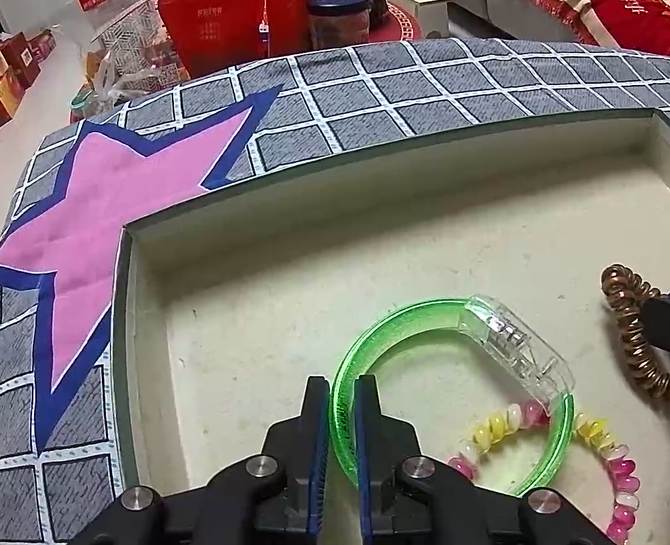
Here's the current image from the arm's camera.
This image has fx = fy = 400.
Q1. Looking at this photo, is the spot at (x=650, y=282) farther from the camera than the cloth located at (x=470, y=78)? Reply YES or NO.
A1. NO

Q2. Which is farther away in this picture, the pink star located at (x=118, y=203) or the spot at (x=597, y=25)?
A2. the spot at (x=597, y=25)

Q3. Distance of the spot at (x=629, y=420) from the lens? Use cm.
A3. around 11.3 centimeters

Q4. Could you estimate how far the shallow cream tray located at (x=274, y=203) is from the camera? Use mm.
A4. around 153 millimeters

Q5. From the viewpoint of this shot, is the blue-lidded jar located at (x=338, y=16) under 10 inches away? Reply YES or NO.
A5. NO

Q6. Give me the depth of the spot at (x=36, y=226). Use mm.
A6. around 197 millimeters

